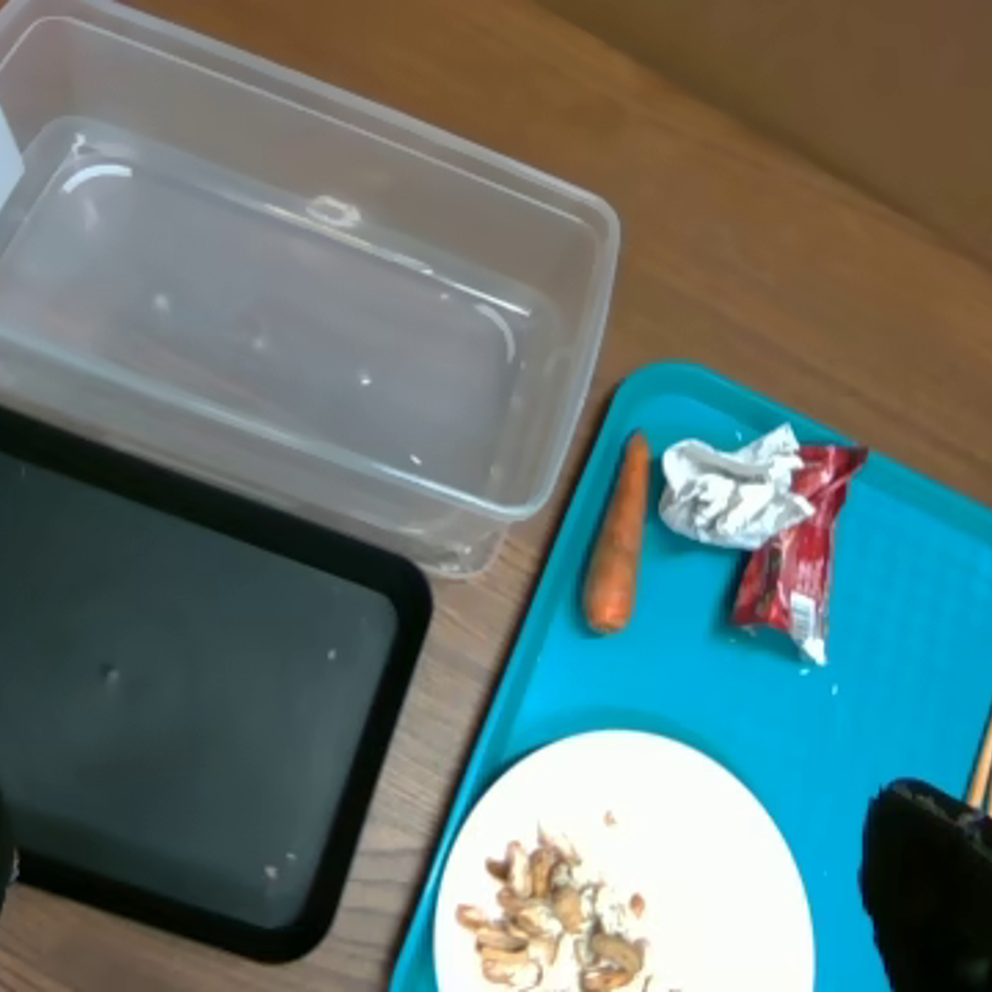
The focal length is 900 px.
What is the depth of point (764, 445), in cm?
50.0
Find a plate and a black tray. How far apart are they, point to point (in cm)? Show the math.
Plate: at (715, 803), depth ≈ 45.6 cm
Black tray: at (84, 662), depth ≈ 42.2 cm
Offset across the image ≈ 31.8 cm
Depth offset = 45.6 − 42.2 = 3.4 cm
Straight-line distance = √(offset across the image² + depth offset²) = √(31.8² + 3.4²) = 32.0 cm
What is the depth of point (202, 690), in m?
0.429
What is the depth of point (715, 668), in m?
0.494
